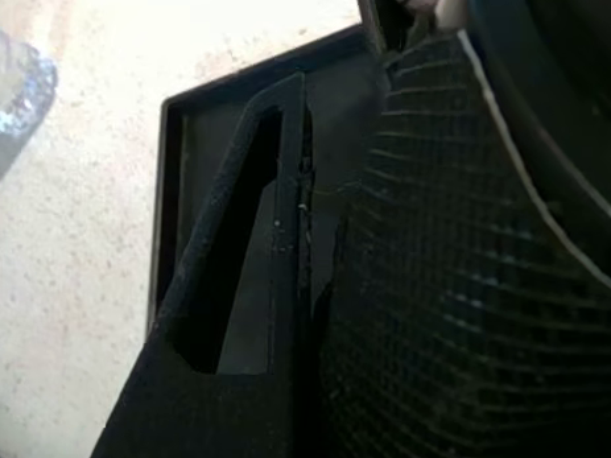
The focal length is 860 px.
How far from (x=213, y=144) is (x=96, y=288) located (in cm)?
11.1

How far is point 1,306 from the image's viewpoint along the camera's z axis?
552 mm

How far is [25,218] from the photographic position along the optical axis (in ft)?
1.856

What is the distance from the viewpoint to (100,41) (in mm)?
571

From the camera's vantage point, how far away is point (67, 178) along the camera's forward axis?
55.0 cm

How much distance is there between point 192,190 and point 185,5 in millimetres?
132

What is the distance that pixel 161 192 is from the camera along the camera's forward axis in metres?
0.465

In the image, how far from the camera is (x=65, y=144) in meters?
0.563

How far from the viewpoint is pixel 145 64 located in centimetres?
53.3

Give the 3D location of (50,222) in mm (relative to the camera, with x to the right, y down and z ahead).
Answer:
(-162, -5, 547)

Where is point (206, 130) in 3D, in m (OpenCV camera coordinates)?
(-0.055, -0.056, 0.475)

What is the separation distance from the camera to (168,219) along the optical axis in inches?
18.23

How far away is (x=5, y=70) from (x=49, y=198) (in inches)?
3.58

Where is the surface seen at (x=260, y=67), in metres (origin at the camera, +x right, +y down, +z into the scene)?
(-0.024, -0.085, 0.446)

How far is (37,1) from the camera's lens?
63.9 centimetres
